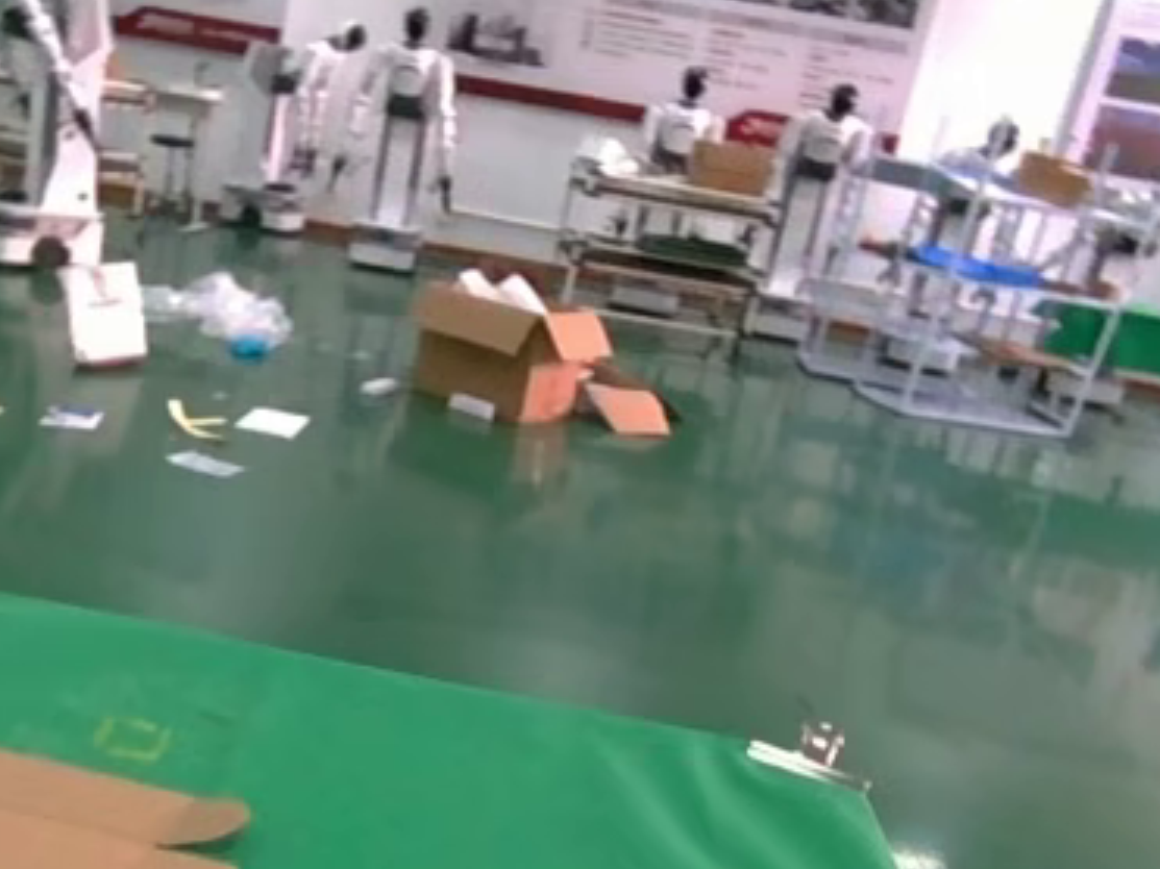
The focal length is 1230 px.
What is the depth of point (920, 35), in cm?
623.4
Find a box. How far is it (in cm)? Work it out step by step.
Pixel: (508, 357)
Endpoints: (419, 341), (581, 373)
Apparent size = sqrt((581 - 419)^2 + (373 - 341)^2) = 165 px
Actual size: about 60.7 cm
Distance from the camera = focal length * actual size / apparent size = 1230 * 60.7 / 165 = 452.5 cm
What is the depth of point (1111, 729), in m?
2.918
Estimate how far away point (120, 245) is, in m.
6.351
